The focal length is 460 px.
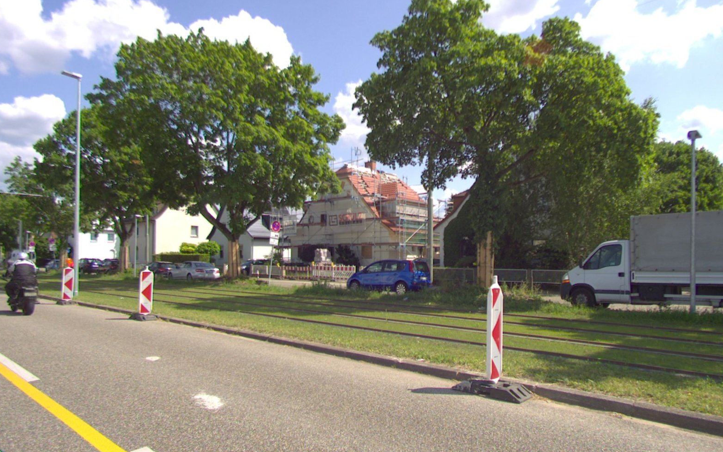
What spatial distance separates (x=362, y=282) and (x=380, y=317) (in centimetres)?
789

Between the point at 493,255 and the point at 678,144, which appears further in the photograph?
the point at 678,144

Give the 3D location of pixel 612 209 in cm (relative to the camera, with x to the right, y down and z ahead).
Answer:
(1141, -74, 2054)

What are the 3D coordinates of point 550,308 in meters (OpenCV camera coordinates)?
(5.36, 2.27, 12.75)

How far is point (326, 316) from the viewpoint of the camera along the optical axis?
40.8ft

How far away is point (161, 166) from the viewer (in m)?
25.6

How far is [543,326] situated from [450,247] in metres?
22.9

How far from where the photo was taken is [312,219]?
44062 mm

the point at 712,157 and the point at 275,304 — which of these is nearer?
the point at 275,304

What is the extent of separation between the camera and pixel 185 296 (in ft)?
64.9

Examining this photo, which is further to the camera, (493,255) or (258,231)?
(258,231)

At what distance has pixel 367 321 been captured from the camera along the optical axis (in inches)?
446

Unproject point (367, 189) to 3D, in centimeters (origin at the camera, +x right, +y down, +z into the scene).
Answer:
(59, -321, 4171)

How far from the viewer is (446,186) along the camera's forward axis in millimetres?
19548

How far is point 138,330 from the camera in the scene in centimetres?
972

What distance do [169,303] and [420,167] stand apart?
11.0 meters

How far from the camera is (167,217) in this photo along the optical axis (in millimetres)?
62550

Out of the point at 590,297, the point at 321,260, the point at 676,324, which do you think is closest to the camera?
the point at 676,324

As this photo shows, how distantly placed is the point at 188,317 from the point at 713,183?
42932 mm

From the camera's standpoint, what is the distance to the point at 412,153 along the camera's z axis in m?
19.8

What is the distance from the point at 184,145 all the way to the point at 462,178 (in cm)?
1510

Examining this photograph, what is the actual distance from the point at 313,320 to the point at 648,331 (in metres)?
7.53

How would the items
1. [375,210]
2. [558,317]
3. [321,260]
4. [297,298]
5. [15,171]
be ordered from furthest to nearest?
[15,171], [375,210], [321,260], [297,298], [558,317]
